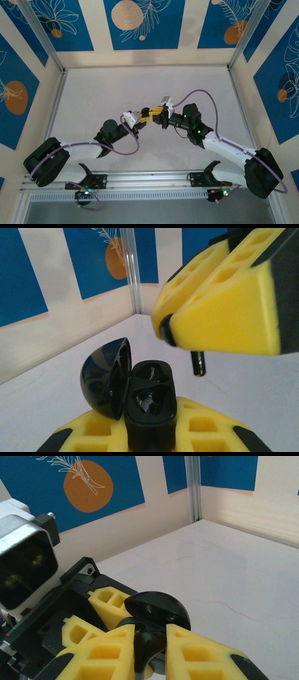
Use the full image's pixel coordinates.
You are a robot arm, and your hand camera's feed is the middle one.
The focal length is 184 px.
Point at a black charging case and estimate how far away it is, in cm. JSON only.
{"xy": [150, 402], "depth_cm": 8.1}
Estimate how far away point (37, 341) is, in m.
0.543
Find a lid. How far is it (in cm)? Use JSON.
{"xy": [103, 376], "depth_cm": 7.2}
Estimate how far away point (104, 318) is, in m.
0.740
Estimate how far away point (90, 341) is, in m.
0.631
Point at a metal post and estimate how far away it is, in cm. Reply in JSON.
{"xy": [131, 270], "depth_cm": 80.0}
